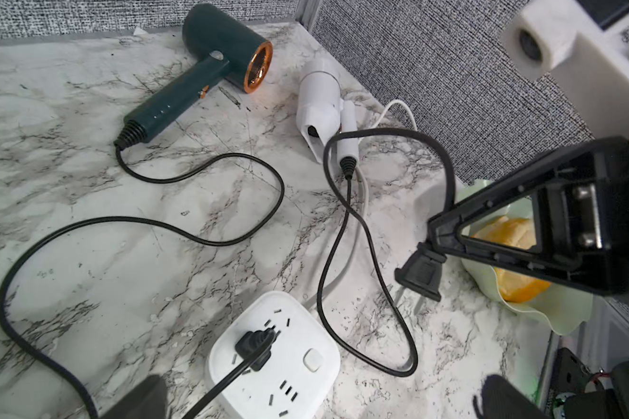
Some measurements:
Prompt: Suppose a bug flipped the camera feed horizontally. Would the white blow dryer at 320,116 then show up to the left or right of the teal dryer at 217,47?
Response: left

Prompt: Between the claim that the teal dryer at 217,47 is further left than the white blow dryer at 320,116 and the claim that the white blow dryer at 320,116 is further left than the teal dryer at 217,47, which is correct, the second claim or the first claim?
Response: the first claim

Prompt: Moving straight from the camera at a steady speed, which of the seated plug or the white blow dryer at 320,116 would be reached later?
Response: the white blow dryer

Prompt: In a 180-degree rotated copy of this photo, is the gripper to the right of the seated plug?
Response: no

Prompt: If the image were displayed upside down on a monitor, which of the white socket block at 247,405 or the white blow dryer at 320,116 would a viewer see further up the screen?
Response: the white socket block

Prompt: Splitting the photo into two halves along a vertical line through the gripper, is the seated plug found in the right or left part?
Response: left

